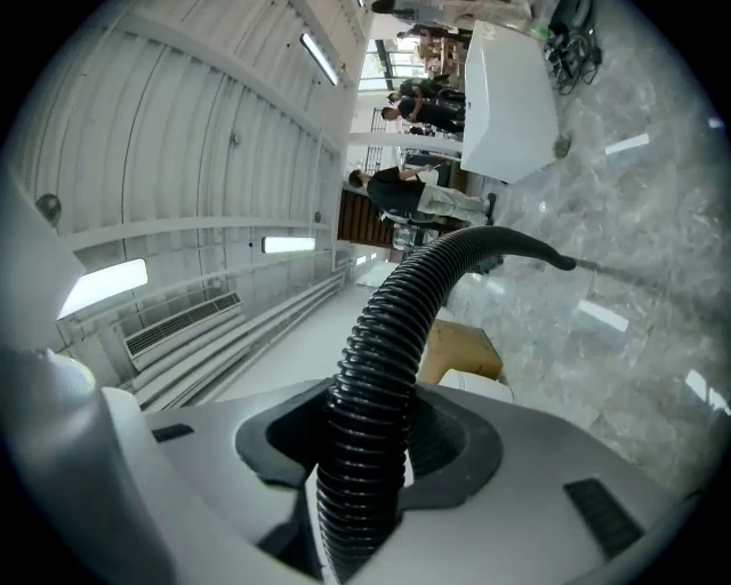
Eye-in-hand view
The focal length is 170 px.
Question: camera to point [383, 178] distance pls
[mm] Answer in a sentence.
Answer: The camera is separated from point [383, 178] by 1739 millimetres.

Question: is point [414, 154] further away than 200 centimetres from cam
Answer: yes

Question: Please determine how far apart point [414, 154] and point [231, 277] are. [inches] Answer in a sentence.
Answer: As the crow flies, point [414, 154] to point [231, 277] is 167.2 inches.

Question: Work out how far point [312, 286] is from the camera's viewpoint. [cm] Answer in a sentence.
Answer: The distance between the lens and point [312, 286] is 332.7 centimetres.

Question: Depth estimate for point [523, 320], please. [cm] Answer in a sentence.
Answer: From where the picture was taken, point [523, 320] is about 100.1 centimetres away.

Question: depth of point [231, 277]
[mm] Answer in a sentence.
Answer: In this image, the depth of point [231, 277] is roughly 1767 millimetres.

